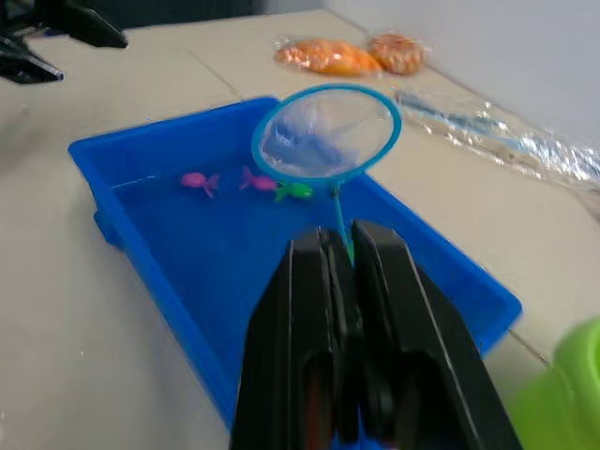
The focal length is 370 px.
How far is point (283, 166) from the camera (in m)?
0.186
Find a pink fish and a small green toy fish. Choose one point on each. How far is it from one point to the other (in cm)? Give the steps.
Pink fish: pixel (190, 180), depth ≈ 35.7 cm
Small green toy fish: pixel (282, 191), depth ≈ 36.9 cm
Offset across the image ≈ 8.9 cm
Depth offset = 36.9 - 35.7 = 1.2 cm
Distance = √(offset across the image² + depth offset²) = √(8.9² + 1.2²) = 9.0 cm
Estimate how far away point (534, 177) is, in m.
0.497
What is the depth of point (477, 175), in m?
0.483
